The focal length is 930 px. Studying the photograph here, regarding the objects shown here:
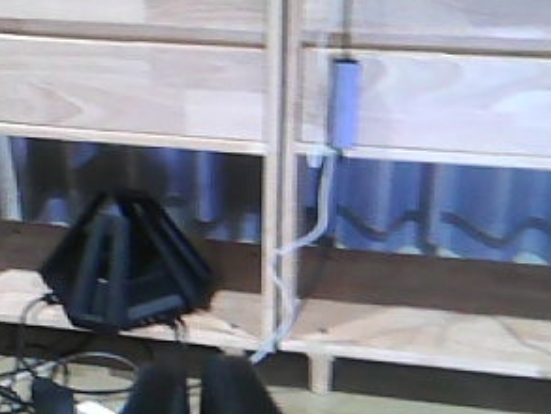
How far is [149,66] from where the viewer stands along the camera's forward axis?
1.231 metres

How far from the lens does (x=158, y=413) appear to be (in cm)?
8.8

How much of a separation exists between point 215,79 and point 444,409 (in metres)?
0.645

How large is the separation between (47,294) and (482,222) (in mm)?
754

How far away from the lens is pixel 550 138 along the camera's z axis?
1.222 metres

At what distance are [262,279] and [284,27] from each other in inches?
19.41

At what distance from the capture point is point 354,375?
1537mm

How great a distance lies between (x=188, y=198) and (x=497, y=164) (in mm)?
624

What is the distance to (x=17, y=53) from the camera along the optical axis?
4.185 feet

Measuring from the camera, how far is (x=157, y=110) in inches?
49.79

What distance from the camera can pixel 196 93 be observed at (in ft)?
4.067

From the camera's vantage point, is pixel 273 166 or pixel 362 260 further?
pixel 362 260

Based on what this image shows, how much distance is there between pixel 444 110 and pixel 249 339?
0.481 metres

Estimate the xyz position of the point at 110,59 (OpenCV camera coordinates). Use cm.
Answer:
(-22.7, -20.4, 126.6)

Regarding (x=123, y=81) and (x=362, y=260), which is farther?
(x=362, y=260)

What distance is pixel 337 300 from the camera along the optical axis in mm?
1524

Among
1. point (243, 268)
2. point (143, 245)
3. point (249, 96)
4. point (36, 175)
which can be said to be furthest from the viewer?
point (36, 175)

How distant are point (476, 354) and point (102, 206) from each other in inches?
23.87

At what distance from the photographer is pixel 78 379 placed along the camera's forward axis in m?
1.483

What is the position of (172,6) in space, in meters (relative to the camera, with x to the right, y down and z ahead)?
(-0.136, -0.265, 1.219)

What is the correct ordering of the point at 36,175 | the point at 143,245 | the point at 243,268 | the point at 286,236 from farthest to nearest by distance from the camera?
the point at 36,175 > the point at 243,268 > the point at 143,245 > the point at 286,236

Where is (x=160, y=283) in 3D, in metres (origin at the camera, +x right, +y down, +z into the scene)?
(-0.179, 0.120, 1.451)

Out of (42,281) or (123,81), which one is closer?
(123,81)
